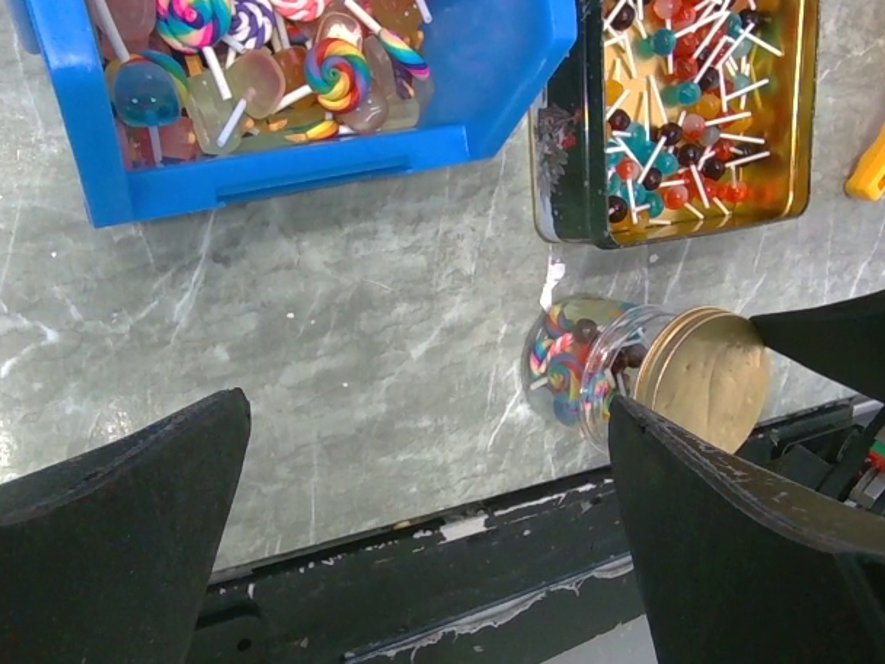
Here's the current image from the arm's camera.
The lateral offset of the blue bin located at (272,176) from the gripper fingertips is 0.057 metres to the left.
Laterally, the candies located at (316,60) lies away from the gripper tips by 0.046 metres to the left.
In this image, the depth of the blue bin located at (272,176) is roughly 0.218 metres.
